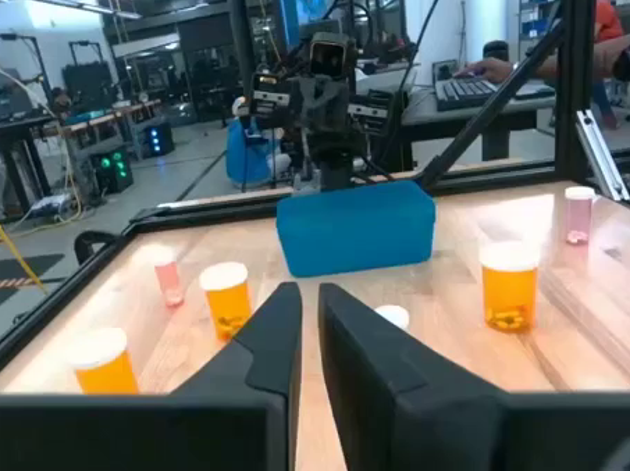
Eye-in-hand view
- TCP proximity winner the blue bin near [351, 229] vs the white cap near [224, 275]: white cap
